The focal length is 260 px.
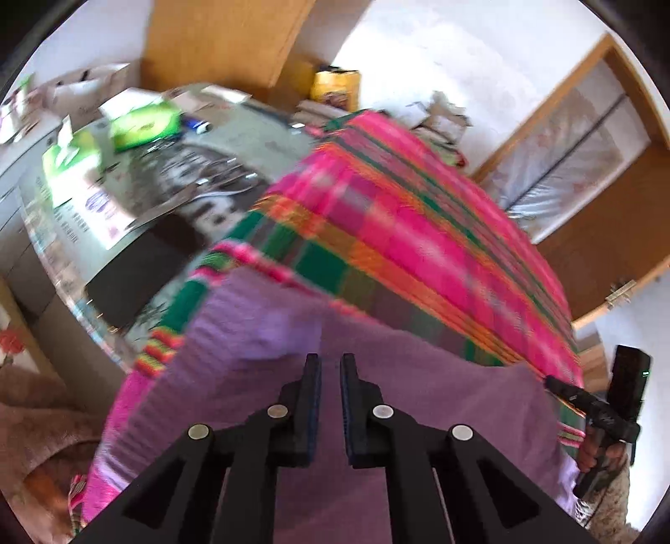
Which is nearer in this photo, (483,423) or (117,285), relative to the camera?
(483,423)

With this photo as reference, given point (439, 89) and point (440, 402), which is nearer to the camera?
point (440, 402)

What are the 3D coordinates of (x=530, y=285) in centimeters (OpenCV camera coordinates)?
(38.0, -1.7, 38.6)

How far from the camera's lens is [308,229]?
0.201 metres

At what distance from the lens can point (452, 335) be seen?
21.9 centimetres

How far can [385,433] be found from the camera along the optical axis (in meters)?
0.070

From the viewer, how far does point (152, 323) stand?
22.0 cm

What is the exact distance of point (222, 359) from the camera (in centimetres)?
11.1

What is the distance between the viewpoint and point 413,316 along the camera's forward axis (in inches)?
8.13

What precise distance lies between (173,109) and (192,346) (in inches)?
18.36

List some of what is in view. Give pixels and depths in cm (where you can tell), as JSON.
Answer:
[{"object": "purple garment", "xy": [440, 398], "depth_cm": 15.2}, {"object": "wooden door", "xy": [607, 251]}, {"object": "wipes pack", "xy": [96, 209]}, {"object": "black phone", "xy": [138, 268], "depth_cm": 22.8}, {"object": "bare tabletop", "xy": [272, 138], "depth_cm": 44.5}, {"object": "yellow bag", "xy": [335, 90], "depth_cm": 91.5}]

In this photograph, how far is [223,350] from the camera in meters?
0.113

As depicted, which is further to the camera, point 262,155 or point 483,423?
point 262,155

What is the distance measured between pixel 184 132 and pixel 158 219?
9.36 inches

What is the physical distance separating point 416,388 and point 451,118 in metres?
1.225

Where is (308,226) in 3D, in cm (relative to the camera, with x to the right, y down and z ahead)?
(-1.9, -5.5, 20.2)

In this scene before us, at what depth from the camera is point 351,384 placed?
9.3 cm

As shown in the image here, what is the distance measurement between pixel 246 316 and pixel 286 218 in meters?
0.104
